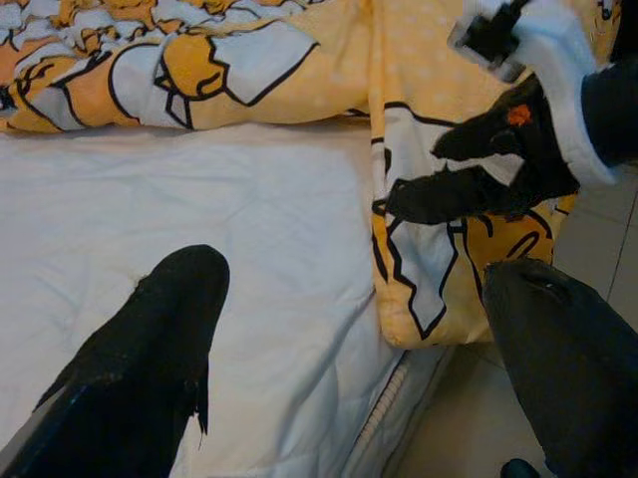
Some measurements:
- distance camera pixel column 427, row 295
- 31.6 cm
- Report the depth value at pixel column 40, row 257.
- 35.0 cm
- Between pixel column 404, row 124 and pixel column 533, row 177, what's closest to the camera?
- pixel column 533, row 177
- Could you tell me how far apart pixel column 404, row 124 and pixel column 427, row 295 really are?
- 14.3 cm
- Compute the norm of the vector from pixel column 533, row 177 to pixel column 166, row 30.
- 56.0 cm
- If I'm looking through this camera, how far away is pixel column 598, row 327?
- 6.7 cm
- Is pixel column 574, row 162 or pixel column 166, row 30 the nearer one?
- pixel column 574, row 162
